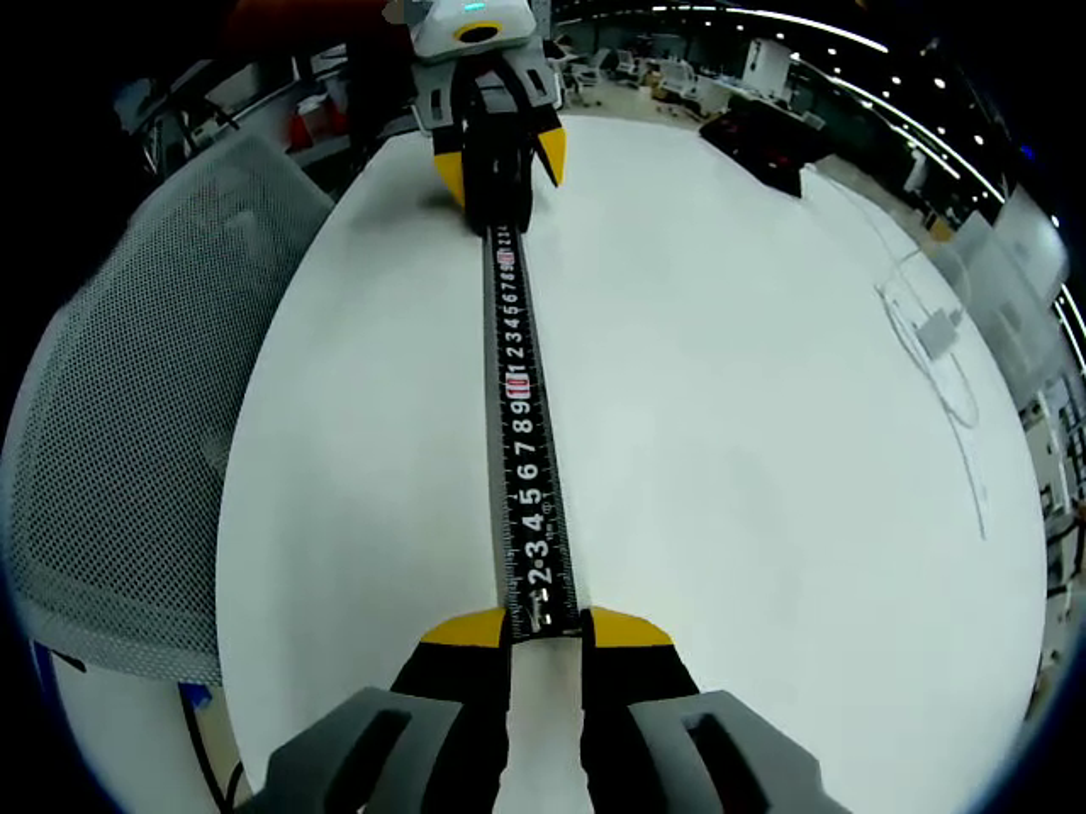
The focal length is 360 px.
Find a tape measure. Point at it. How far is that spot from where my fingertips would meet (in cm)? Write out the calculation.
Where the fingertips would meet: pixel (558, 592), depth ≈ 12.5 cm
Tape measure: pixel (526, 490), depth ≈ 13.8 cm
Forward = object depth − fingertip depth = 13.8 − 12.5 = 1.3 cm
Right of the fingertips ≈ -1.2 cm
Down from the fingertips ≈ -3.7 cm
Straight-line distance = √(forward² + right² + down²) = √(1.3² + (-1.2)² + (-3.7)²) = 4.1 cm
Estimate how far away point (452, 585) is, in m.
0.130
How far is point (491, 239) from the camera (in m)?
0.219
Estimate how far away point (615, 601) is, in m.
0.128
